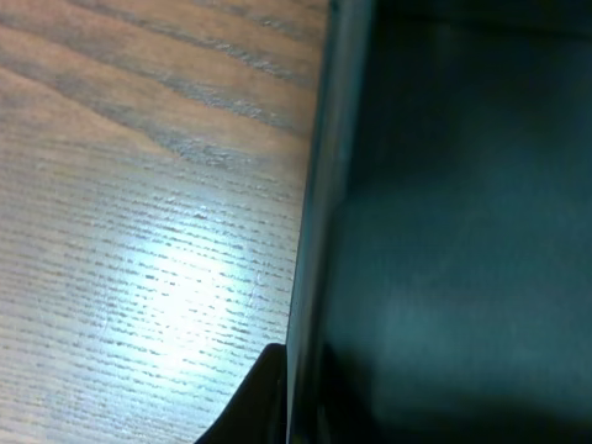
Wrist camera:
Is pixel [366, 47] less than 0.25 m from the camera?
Yep
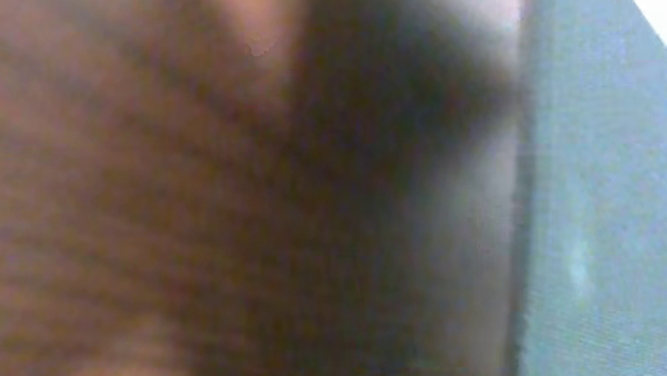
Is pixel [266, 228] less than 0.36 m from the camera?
Yep
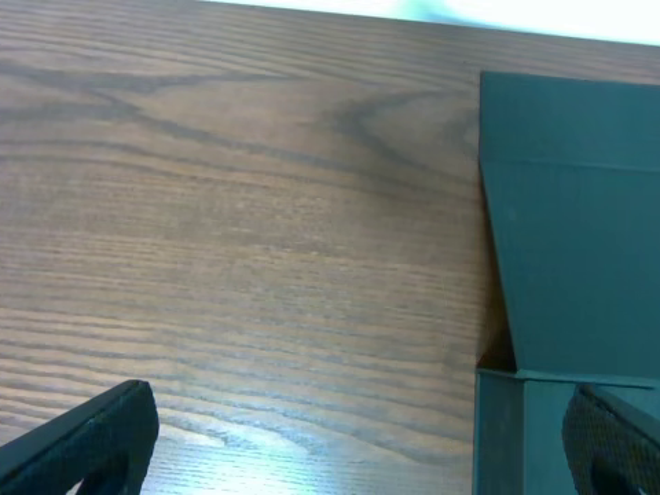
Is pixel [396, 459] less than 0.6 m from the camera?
Yep
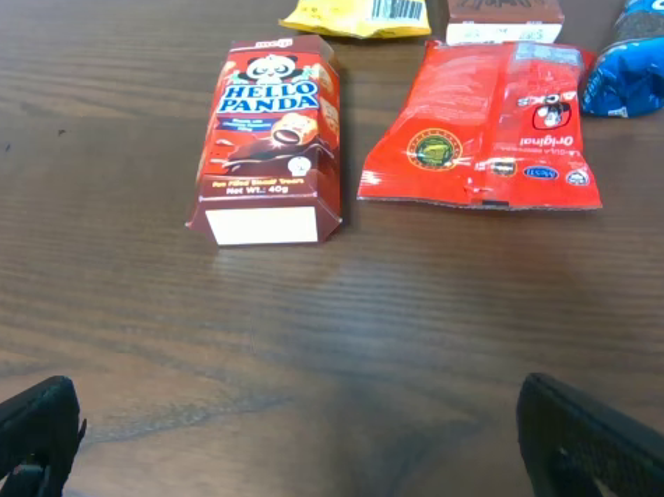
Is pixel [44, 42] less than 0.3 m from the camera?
Nope
